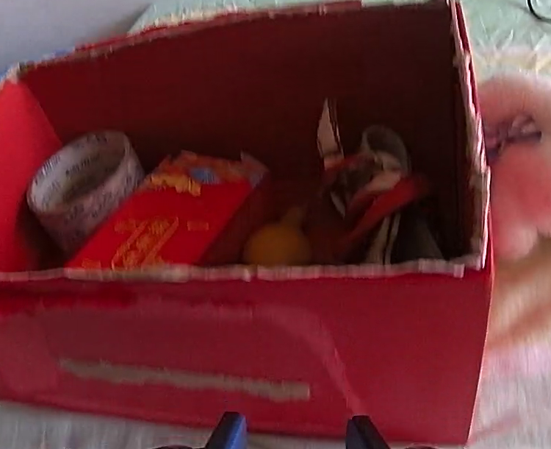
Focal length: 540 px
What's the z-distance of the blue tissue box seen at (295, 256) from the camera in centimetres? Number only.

Not in view.

At which pixel can you see a yellow gourd, and how far away, in centimetres?

(277, 244), 27.4 centimeters

Locate a red box with one point.

(181, 344)

Is the camera closer to pixel (533, 396) than to pixel (393, 216)?

Yes.

Which one is deeper in the image, pixel (207, 357) or pixel (217, 62)?

pixel (217, 62)

